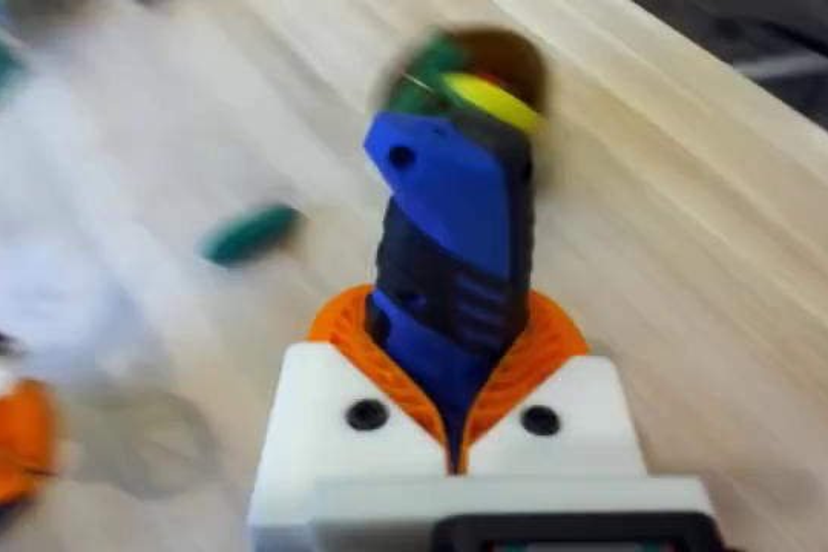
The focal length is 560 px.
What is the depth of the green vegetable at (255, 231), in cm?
50.0
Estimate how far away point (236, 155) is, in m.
0.576
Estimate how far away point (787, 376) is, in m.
0.416
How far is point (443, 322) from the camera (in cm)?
15.3
